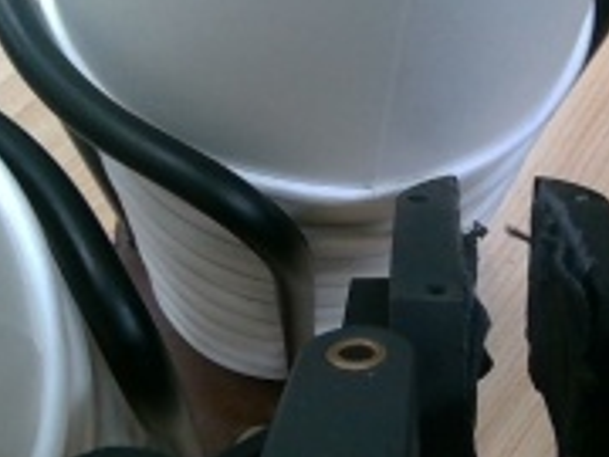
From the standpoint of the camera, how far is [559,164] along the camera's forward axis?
9.91 inches

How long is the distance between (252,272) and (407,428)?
6.0cm

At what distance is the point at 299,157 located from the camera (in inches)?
3.99

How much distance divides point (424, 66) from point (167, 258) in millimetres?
74

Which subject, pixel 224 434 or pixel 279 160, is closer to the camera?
pixel 279 160

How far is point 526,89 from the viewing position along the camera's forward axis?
10.2 cm

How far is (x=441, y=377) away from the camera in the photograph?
0.249 ft

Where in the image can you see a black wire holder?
(137, 157)

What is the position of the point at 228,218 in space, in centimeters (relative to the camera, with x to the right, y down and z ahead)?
(-1.0, -0.1, 10.2)

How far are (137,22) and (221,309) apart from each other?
7.6 cm

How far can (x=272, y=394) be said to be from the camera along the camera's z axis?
20.4 centimetres

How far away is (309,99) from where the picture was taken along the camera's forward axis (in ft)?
0.303

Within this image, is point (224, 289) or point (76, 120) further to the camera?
point (224, 289)

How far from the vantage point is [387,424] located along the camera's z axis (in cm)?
6.2

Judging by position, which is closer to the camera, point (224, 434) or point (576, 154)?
point (224, 434)

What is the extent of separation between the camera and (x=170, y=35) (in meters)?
0.090

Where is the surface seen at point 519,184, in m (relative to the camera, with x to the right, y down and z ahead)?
(0.075, -0.015, 0.247)

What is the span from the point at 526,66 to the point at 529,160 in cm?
16.3
